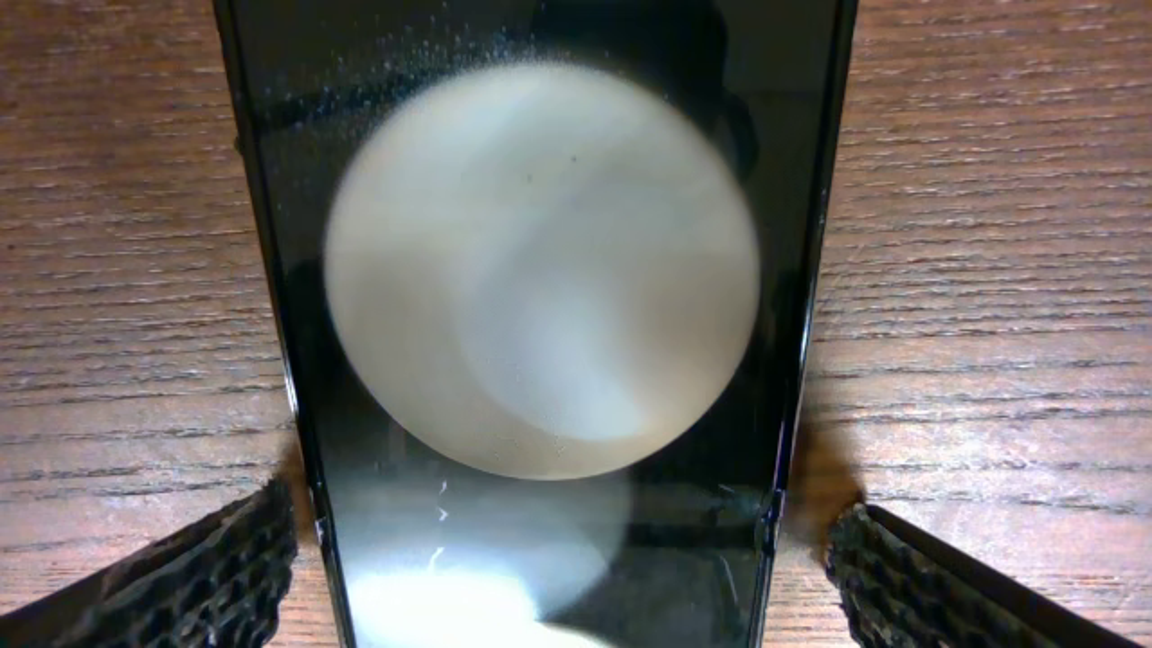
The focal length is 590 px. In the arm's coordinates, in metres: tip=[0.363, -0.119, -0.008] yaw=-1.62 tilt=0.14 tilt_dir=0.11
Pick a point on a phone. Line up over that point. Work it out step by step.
Phone: pixel (621, 557)
Where the gripper would land: (571, 527)
Gap right in the picture ≈ 0.008 m
Gap up in the picture ≈ -0.006 m
Picture right, in the arm's axes = (cos(yaw), sin(yaw)) = (cos(-1.62), sin(-1.62)) = (-0.049, -0.999)
Picture up, in the arm's axes = (-sin(yaw), cos(yaw)) = (0.999, -0.049)
Move = gap right * picture right + gap up * picture up = 0.008 * (-0.049, -0.999) + (-0.006) * (0.999, -0.049) = (-0.006, -0.008) m
New position = tip + move = (0.363, -0.119) + (-0.006, -0.008) = (0.357, -0.127) m
Length of the move = sqrt((-0.006)^2 + (-0.008)^2) = 0.010 m
Lined up before the move (within 0.02 m)? 0.010 < 0.02, so yes
